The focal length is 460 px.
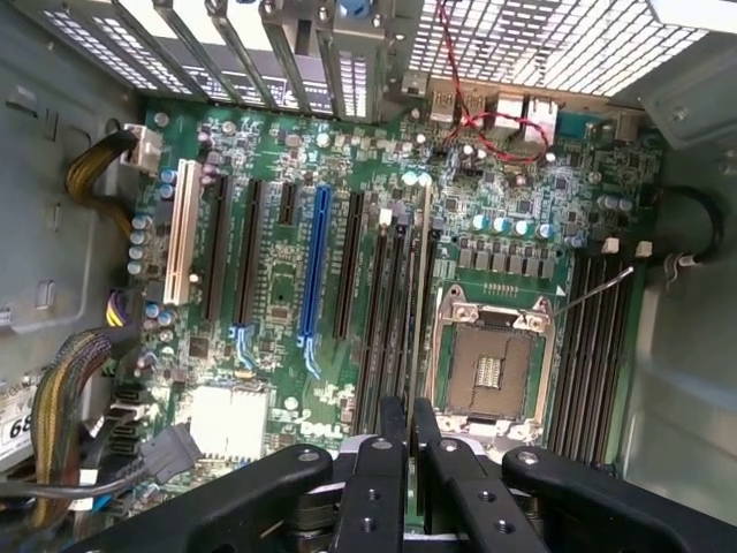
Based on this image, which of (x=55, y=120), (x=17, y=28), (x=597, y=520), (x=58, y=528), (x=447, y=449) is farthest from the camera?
(x=58, y=528)

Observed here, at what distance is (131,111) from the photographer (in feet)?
0.874

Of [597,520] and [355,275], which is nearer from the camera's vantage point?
[597,520]

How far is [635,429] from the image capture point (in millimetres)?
282

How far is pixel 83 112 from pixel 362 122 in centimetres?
15.0

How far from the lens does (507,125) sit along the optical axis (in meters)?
0.250

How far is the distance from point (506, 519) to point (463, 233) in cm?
21.8

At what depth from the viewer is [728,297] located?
8.80 inches

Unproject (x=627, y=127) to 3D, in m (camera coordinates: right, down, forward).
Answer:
(0.148, -0.088, 0.257)

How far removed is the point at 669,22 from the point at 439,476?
157mm

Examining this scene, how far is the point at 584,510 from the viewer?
88 millimetres

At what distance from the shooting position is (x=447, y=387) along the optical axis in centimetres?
28.4

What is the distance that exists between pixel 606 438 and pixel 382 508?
0.261 meters

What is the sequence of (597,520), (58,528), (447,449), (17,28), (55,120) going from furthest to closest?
(58,528) > (55,120) > (17,28) > (447,449) > (597,520)

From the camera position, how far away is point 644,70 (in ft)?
0.679

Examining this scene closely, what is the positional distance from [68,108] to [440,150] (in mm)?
192

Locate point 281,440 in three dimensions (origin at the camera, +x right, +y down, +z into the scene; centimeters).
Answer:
(-5.4, 10.0, 28.4)

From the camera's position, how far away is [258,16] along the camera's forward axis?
0.174 metres

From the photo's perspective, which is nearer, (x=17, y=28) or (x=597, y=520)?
(x=597, y=520)

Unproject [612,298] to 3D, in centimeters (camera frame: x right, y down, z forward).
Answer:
(15.3, 1.1, 28.2)

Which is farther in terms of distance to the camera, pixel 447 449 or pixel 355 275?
pixel 355 275

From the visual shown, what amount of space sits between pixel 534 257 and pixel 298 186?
0.152m

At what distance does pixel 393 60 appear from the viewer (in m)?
0.231
